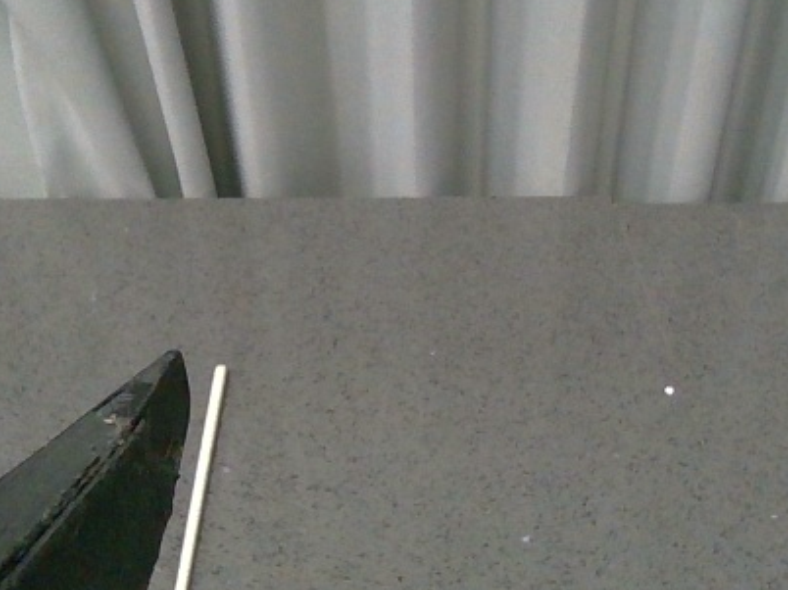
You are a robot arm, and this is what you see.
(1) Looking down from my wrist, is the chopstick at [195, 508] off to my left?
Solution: yes
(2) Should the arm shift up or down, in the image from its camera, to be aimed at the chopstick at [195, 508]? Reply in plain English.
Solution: In the picture, down.
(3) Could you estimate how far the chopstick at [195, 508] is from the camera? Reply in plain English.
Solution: I'd estimate 40.7 cm.
